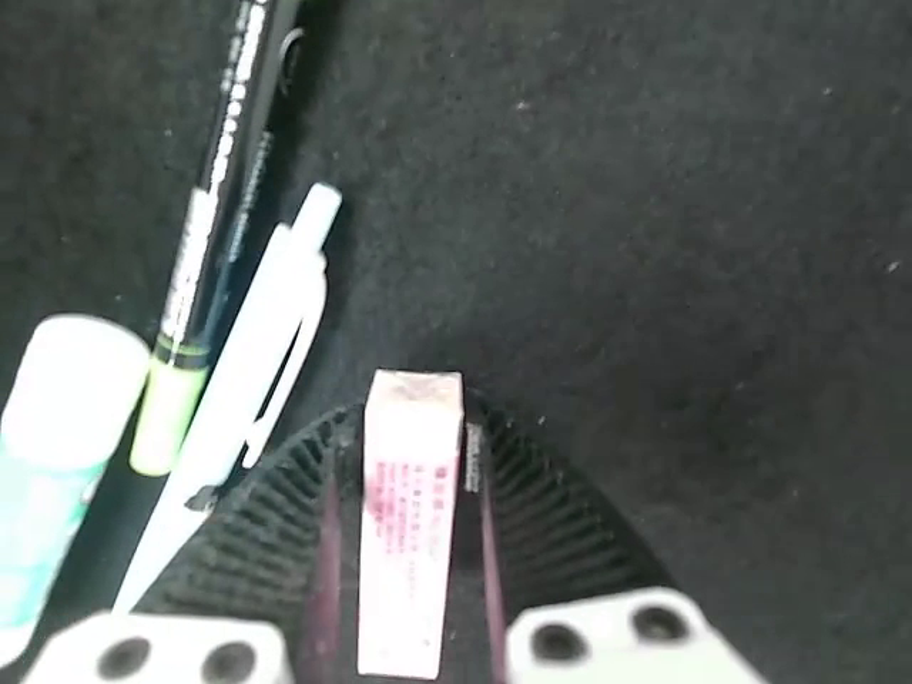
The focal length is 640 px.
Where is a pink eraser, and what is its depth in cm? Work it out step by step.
Location: (409, 529)
Opposite edges: (360, 521), (451, 527)
Size in the image = sqrt((451 - 360)^2 + (527 - 521)^2) = 91 px
True size: about 1.8 cm
Distance = focal length * true size / size in the image = 640 * 1.8 / 91 = 12.7 cm
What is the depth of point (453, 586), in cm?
14.9
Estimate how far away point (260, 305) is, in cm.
12.1
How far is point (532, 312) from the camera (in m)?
0.125
